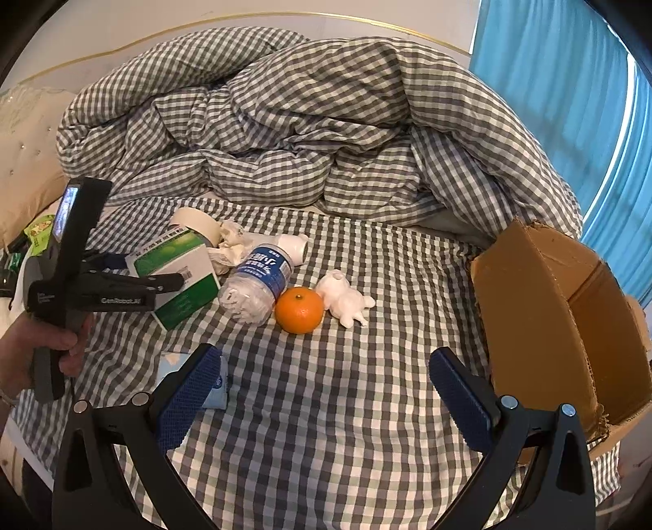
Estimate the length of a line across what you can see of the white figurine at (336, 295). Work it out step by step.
Physical span ≈ 7.2 cm
Endpoints: (319, 280), (365, 319)
Span in the image = √((365 - 319)² + (319 - 280)²) = 60 px
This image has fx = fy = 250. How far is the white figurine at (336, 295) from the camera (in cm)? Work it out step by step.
Depth = focal length · physical span / span in the image = 250 · 7.2 / 60 = 30.0 cm
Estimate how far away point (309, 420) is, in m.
0.213
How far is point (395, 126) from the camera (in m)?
0.392
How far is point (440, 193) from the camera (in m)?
0.360
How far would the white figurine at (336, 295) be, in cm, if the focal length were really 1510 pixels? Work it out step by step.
Depth = focal length · physical span / span in the image = 1510 · 7.2 / 60 = 181.2 cm
